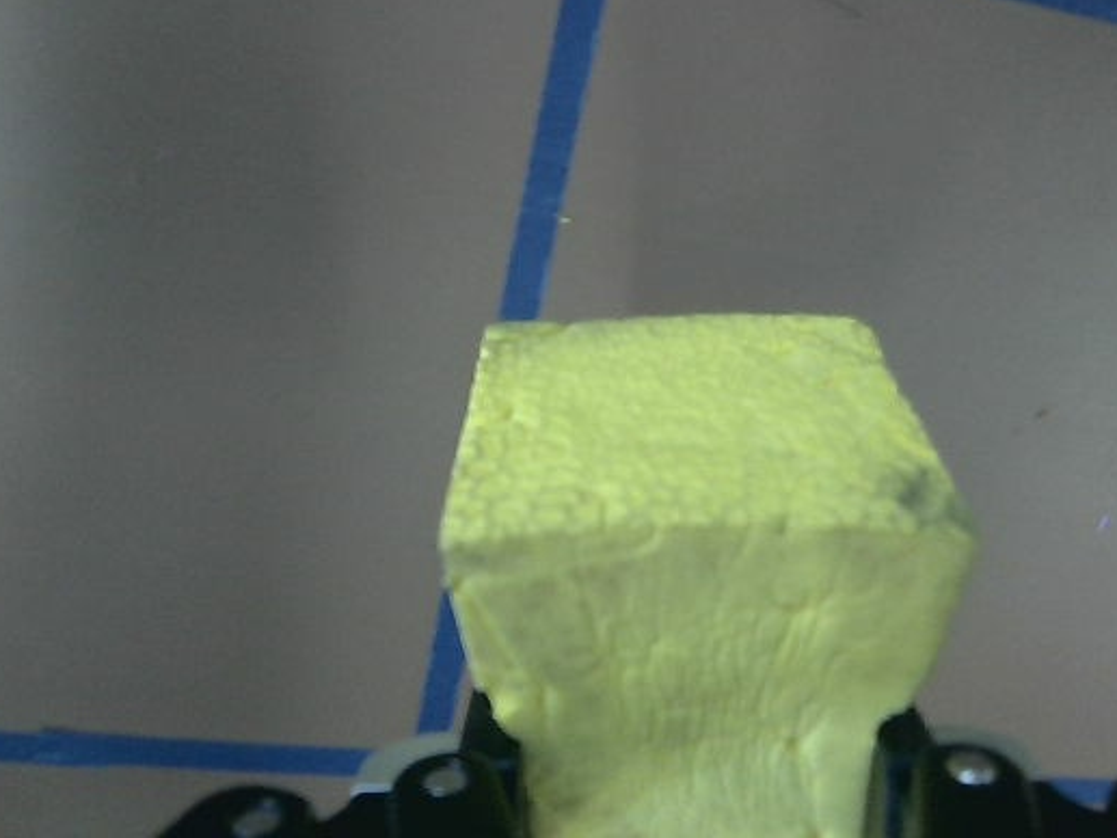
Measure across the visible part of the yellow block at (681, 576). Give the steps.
Actual size ≈ 6.2 cm
Edge pixels: (443, 576), (966, 576)
Size in pixels = 966 - 443 = 523 px
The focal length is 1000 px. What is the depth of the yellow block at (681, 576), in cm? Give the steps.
Distance = focal length · actual size / size in pixels = 1000 · 6.2 / 523 = 11.9 cm
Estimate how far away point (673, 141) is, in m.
0.240
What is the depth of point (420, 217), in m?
0.237
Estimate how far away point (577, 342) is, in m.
0.149
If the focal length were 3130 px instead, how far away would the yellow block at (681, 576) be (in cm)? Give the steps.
Distance = focal length · actual size / size in pixels = 3130 · 6.2 / 523 = 37.1 cm
